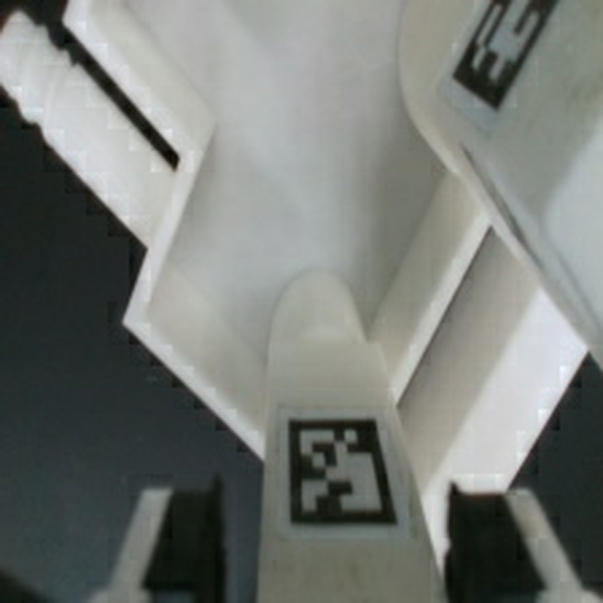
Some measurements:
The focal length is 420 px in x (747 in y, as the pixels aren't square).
Which one is farther, camera-wise: pixel [55, 170] or pixel [364, 453]?

Pixel [55, 170].

How much distance separates the camera from pixel [397, 74]? A rough figure will do.

Around 13 centimeters.

Checking: how far is pixel [367, 335] from my camera right now? A rough figure will do.

Around 15 centimeters.

I'm trying to tell which is farther from the camera, pixel [44, 456] or pixel [386, 512].

Pixel [44, 456].

